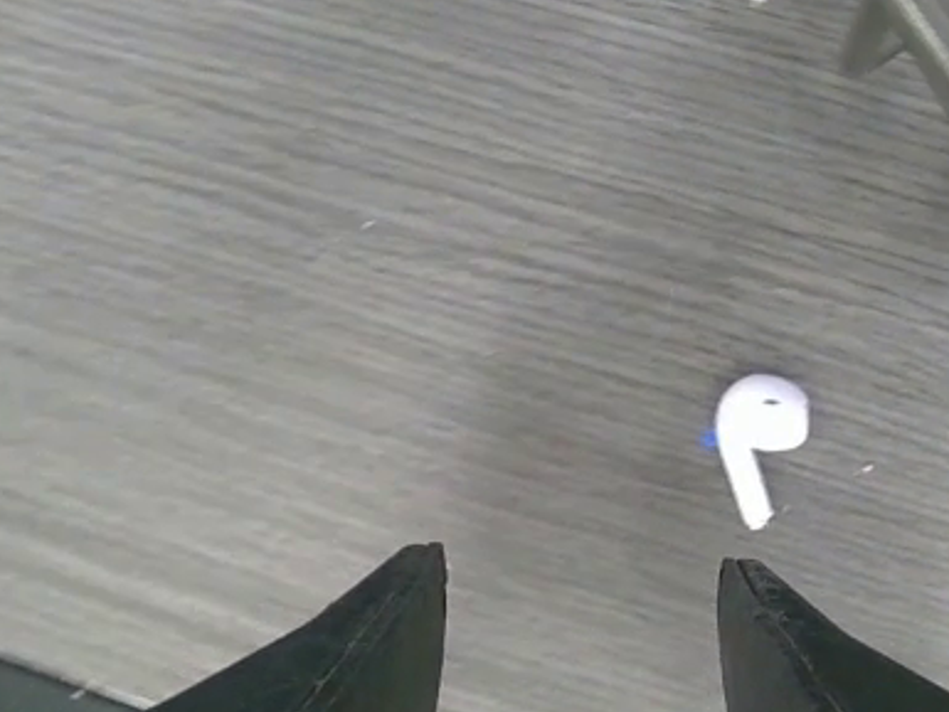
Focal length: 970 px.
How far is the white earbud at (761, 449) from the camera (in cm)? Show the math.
Real size ~ 3.2 cm
Edge pixels: (761, 375), (761, 528)
Size in the image = 528 - 375 = 153 px
Distance from the camera = focal length * real size / size in the image = 970 * 3.2 / 153 = 20.3 cm
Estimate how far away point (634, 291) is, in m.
0.20
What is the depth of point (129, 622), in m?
0.23
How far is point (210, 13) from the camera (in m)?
0.20
